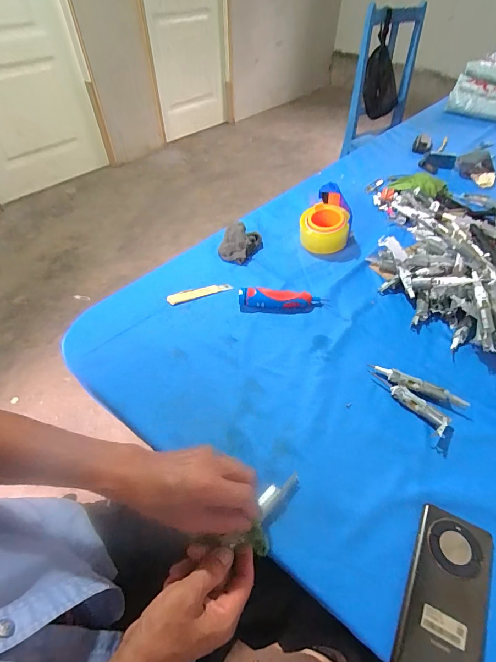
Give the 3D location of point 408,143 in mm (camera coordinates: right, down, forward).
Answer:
(517, -594, 1117)

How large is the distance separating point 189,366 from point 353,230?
48.6 cm

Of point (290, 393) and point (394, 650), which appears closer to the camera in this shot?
point (394, 650)

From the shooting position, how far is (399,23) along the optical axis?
4.810 ft

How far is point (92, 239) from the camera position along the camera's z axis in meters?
1.881

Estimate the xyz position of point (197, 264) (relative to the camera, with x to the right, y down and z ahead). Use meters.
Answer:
(-0.100, -0.130, 0.700)

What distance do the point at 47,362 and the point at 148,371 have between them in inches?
40.96

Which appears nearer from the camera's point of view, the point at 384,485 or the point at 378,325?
the point at 384,485

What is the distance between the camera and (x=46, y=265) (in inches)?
71.04

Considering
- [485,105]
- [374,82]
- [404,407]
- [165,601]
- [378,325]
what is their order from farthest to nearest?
1. [374,82]
2. [485,105]
3. [378,325]
4. [404,407]
5. [165,601]

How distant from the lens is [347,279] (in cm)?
65.4

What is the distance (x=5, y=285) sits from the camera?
1.702 meters

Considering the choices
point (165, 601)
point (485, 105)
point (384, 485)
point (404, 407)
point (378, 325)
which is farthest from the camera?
point (485, 105)

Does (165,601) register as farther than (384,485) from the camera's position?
No

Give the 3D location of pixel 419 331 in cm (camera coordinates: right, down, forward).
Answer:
(29.1, 0.4, 55.9)

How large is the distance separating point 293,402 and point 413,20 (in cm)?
182.1

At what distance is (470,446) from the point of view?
0.424 metres

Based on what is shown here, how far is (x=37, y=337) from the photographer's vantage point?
4.667ft

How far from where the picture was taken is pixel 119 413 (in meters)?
0.471

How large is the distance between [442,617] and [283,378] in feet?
1.071

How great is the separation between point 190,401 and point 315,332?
233 millimetres

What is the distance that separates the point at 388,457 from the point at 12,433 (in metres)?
0.430

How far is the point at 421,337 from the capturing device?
0.553 meters
